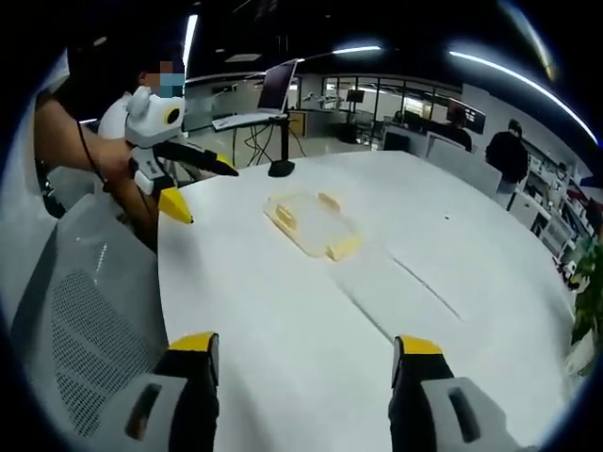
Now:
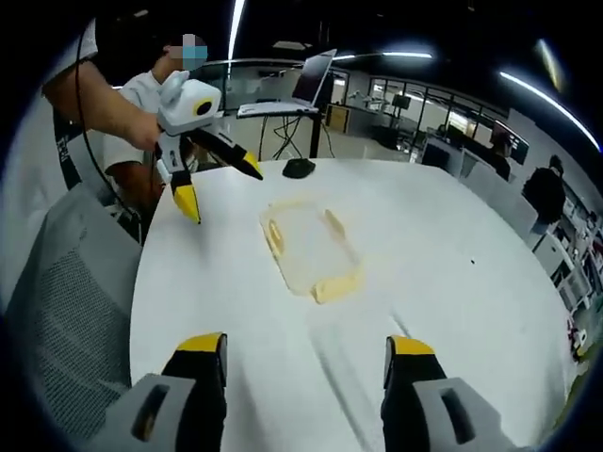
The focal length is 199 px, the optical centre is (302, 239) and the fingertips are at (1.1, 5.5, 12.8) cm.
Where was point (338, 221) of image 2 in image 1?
[332, 200]
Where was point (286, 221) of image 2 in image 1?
[291, 205]
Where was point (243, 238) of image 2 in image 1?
[251, 228]
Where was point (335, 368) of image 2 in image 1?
[365, 305]
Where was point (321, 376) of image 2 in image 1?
[356, 312]
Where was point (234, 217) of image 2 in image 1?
[240, 214]
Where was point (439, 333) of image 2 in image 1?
[441, 273]
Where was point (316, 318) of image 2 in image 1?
[335, 272]
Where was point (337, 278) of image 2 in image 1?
[344, 240]
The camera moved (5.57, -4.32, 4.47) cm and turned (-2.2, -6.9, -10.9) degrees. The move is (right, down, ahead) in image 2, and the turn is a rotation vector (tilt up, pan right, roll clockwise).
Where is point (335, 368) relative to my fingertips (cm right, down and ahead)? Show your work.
In image 1: (365, 305)
Lens distortion: too large to triangulate
Depth: about 16.9 cm
Right of the camera: about 3.4 cm
Down from the camera: about 13.1 cm
From the fingertips = (right, down, depth) - fingertips = (3.4, 13.1, 16.9) - (1.1, 5.5, 12.8) = (2.3, 7.6, 4.1) cm
Between the fingers? no
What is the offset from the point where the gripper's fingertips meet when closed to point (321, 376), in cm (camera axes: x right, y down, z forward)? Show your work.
In image 1: (356, 312)
Lens distortion: too large to triangulate
Depth: about 16.3 cm
Right of the camera: about 2.0 cm
Down from the camera: about 13.5 cm
From the fingertips = (right, down, depth) - fingertips = (2.0, 13.5, 16.3) - (1.1, 5.5, 12.8) = (0.9, 8.0, 3.5) cm
Between the fingers? no
